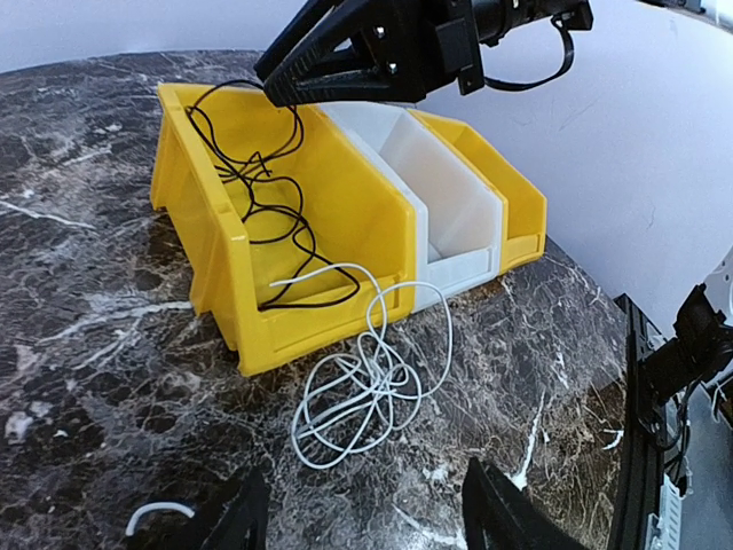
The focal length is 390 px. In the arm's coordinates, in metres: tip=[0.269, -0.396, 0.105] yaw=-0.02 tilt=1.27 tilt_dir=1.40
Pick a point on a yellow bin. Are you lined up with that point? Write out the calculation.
Yellow bin: at (360, 217)
Where the gripper would land if it went straight down: (273, 530)
Offset right in the image ≈ 0.018 m
Offset up in the image ≈ 0.181 m
Image right, in the arm's axes = (cos(yaw), sin(yaw)) = (cos(-0.02), sin(-0.02)) = (1.000, -0.020)
Image up, in the arm's axes = (-sin(yaw), cos(yaw)) = (0.020, 1.000)
Move = offset right · image right + offset up · image up = 0.018 · (1.000, -0.020) + 0.181 · (0.020, 1.000) = (0.022, 0.181) m
Target = tip + move = (0.269, -0.396) + (0.022, 0.181) = (0.291, -0.215) m
Length of the move = √(0.022² + 0.181²) = 0.182 m
Lined up (within 0.02 m)? 0.182 ≥ 0.02, so no
